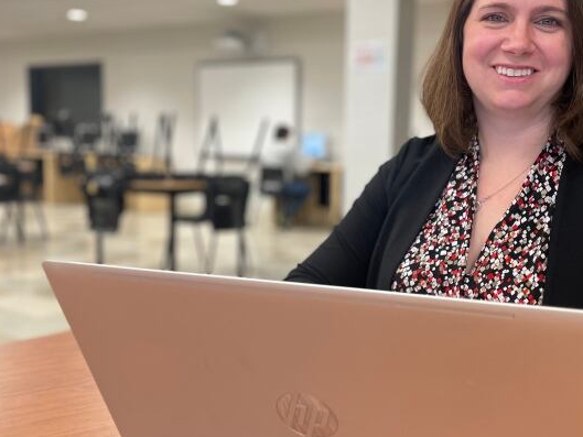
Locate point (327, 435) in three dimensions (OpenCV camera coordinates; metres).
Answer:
(0.03, 0.19, 0.59)

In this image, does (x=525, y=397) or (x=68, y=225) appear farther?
(x=68, y=225)

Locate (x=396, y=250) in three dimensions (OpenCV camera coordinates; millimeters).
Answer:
(164, 50, 1077)

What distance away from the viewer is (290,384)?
58cm

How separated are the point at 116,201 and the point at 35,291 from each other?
855 millimetres

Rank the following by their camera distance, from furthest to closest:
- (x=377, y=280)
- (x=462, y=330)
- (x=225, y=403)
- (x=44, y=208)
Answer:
(x=44, y=208), (x=377, y=280), (x=225, y=403), (x=462, y=330)

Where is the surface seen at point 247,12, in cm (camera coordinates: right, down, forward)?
(-62, -292, 985)

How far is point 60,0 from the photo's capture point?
9.08 metres

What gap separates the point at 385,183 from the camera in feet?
3.96

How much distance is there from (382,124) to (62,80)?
951cm

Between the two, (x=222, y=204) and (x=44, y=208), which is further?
(x=44, y=208)

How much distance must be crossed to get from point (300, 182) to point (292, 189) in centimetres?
29

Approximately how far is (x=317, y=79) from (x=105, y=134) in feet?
12.7

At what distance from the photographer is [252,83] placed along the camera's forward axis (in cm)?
1045

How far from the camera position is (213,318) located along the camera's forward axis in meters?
0.59

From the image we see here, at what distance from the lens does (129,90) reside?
11.8 metres

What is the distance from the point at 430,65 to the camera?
1.19 meters

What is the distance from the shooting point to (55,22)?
11.0m

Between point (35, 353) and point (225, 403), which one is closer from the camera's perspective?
point (225, 403)

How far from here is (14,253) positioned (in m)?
6.30

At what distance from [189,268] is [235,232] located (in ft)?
6.84

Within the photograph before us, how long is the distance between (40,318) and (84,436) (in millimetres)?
3470

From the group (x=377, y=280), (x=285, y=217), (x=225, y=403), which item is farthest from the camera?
(x=285, y=217)
